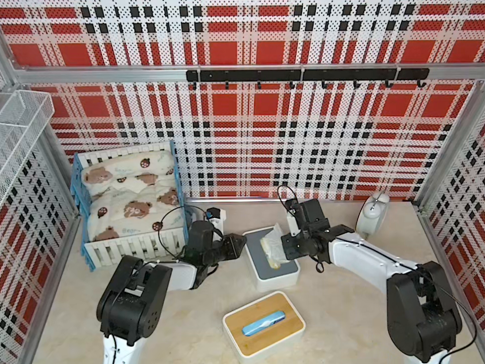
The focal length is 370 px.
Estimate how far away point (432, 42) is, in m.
0.879
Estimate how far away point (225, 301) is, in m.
1.001
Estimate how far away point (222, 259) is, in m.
0.964
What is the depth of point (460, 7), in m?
0.819
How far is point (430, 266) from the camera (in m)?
0.575
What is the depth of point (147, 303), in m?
0.610
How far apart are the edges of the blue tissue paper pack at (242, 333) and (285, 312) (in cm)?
12.1
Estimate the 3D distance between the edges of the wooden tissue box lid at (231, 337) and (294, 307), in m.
0.176
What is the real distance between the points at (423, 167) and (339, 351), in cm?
67.1
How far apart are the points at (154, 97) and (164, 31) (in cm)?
18.0
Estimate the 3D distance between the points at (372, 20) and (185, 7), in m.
0.430
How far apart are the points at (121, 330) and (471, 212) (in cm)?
98.1
